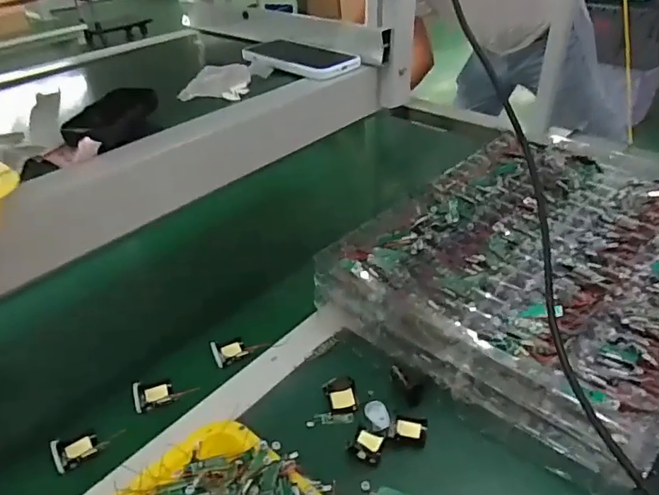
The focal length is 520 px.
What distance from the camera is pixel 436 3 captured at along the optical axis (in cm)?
151.9

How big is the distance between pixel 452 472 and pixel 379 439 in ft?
0.29

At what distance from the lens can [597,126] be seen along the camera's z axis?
164.3 cm

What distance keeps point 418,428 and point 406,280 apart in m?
0.17

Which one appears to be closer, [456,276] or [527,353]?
[527,353]

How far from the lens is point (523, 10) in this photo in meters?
1.43

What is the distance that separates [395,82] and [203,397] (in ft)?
1.48

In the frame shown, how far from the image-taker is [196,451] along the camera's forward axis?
0.52m

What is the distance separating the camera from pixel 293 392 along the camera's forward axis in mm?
605

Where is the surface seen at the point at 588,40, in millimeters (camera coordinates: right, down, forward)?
(756, -603, 1519)

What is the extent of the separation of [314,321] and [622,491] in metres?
0.38

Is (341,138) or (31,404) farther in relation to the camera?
(341,138)

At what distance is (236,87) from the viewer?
57.2cm

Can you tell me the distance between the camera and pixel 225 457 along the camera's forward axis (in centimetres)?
52.0

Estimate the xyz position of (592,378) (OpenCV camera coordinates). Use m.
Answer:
(0.244, 0.122, 0.484)

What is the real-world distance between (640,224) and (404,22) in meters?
0.41

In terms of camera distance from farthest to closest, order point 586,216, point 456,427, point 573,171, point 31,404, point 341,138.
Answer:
point 341,138 → point 573,171 → point 586,216 → point 31,404 → point 456,427

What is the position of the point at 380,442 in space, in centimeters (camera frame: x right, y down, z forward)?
(5.2, 20.1, 53.9)

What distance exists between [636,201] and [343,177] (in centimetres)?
72.6

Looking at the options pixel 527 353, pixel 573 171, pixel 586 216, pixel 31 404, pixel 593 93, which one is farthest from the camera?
pixel 593 93

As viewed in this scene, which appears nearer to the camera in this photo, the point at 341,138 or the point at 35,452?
the point at 35,452

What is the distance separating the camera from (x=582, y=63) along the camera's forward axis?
1.54 meters

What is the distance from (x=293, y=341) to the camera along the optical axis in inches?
26.24
